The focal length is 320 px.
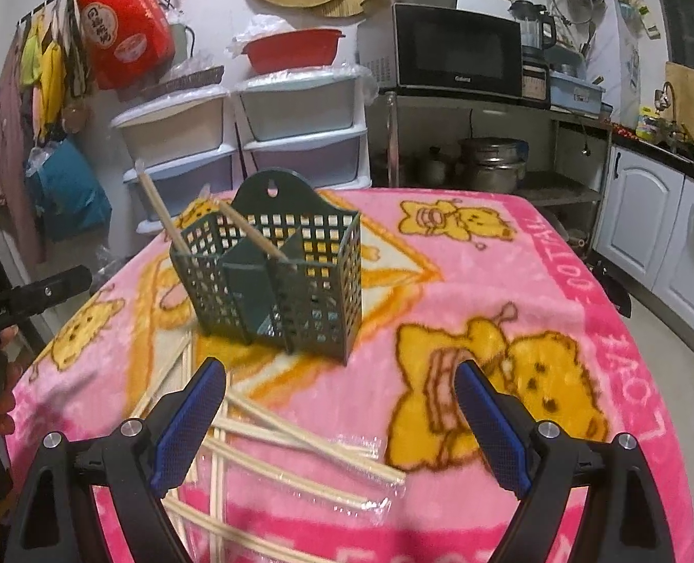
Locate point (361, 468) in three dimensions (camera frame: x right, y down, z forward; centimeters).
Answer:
(1.1, 13.2, 19.4)

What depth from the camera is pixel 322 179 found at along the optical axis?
2.803ft

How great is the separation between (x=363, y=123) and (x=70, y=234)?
3.646ft

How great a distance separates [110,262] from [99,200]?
0.237 metres

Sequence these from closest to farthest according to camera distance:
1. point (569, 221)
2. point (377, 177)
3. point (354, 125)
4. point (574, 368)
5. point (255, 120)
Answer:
point (574, 368), point (255, 120), point (354, 125), point (377, 177), point (569, 221)

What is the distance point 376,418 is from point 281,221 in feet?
0.671

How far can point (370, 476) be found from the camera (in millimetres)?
194

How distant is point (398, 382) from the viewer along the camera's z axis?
26.6cm

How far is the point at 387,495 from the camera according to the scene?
180 millimetres

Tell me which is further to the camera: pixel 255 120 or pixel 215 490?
pixel 255 120

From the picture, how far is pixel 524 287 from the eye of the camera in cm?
36.2

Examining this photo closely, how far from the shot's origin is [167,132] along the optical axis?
2.173ft

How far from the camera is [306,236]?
308mm

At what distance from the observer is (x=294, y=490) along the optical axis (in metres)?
0.187

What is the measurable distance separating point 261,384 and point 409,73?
0.820m

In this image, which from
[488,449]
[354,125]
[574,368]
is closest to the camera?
[488,449]

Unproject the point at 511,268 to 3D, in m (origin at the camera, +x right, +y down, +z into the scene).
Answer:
(0.230, -0.018, 0.399)

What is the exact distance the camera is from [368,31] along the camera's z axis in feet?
2.576

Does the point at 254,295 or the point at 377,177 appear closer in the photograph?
the point at 254,295

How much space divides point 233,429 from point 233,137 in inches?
30.72

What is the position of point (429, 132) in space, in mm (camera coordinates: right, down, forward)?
(345, -614, 1168)

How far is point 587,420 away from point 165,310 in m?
0.494

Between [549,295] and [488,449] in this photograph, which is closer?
[488,449]
